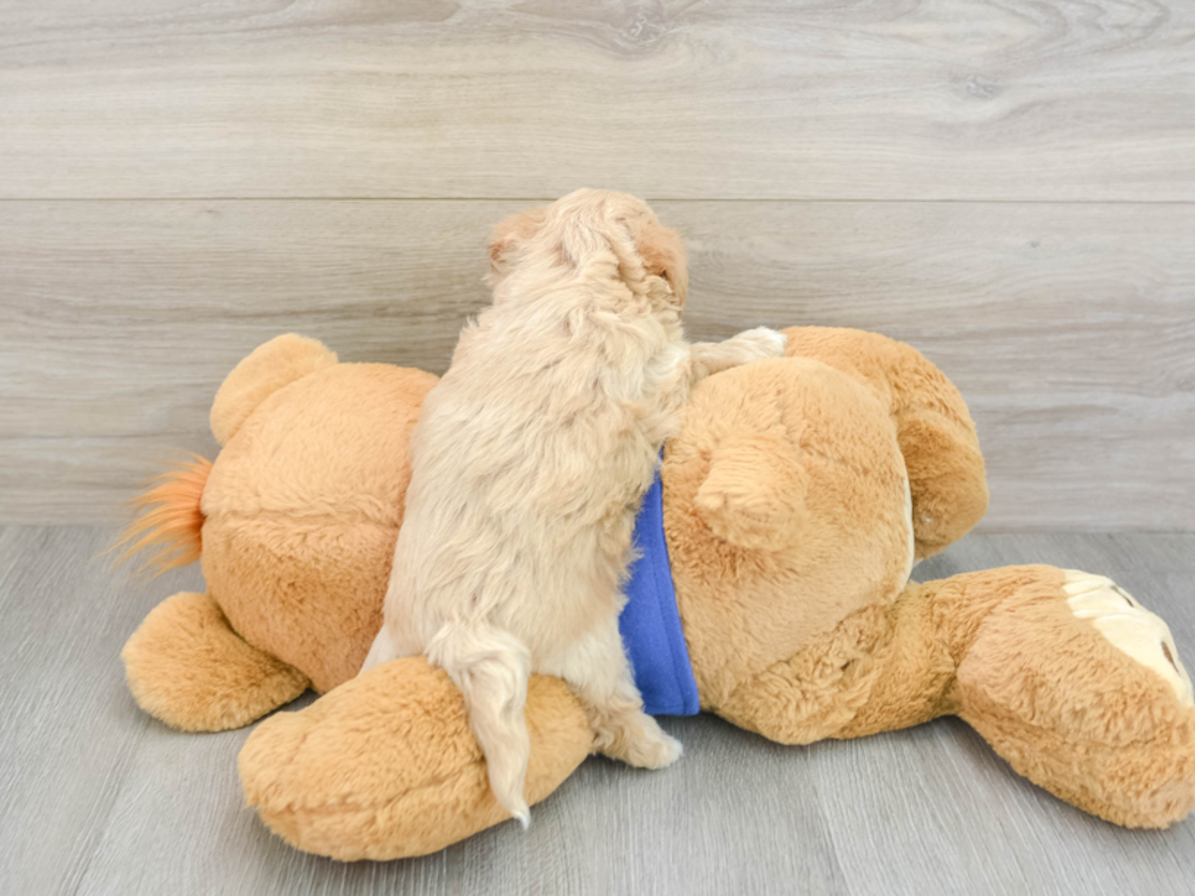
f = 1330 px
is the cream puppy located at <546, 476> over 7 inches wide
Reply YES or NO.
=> NO
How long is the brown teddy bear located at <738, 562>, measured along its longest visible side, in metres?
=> approximately 0.537 metres
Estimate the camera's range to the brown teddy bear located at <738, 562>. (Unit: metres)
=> approximately 0.661 metres
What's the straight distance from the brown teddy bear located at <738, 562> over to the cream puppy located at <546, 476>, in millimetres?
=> approximately 111 millimetres
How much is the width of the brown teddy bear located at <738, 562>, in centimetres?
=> approximately 23.2 centimetres
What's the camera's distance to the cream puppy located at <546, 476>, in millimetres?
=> approximately 626 millimetres
